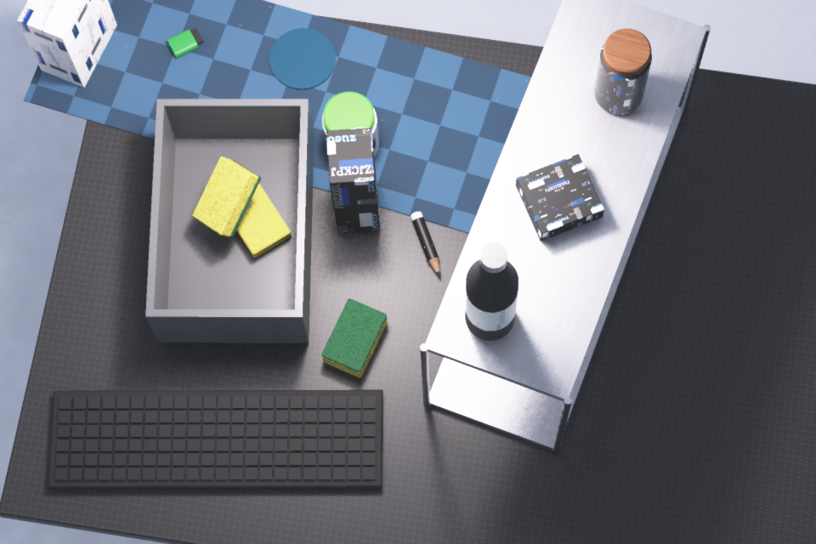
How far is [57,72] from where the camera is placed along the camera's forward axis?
8.963ft

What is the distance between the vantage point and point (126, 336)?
8.645ft

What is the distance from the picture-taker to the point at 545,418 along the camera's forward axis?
8.449ft

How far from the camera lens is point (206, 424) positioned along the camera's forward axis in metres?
2.581

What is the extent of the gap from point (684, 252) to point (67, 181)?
118.1 centimetres

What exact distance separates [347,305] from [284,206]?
176 millimetres

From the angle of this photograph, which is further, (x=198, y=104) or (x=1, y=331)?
(x=1, y=331)

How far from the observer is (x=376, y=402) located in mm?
2585

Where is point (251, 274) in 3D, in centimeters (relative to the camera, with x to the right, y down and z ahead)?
(-21.1, 0.3, 265.2)

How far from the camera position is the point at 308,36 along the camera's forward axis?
2757 mm

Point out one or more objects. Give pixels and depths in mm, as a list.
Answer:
- sponge [262, 226]: 2645 mm

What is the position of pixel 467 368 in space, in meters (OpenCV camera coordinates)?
(0.078, 0.127, 2.598)

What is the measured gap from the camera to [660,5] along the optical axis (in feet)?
11.233

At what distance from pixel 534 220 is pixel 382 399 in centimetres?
37.1

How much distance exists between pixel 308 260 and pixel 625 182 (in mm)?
457

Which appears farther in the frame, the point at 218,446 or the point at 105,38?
the point at 105,38

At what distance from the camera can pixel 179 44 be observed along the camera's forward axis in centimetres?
274.7

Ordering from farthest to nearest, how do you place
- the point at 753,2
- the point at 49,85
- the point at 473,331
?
the point at 753,2 > the point at 49,85 > the point at 473,331
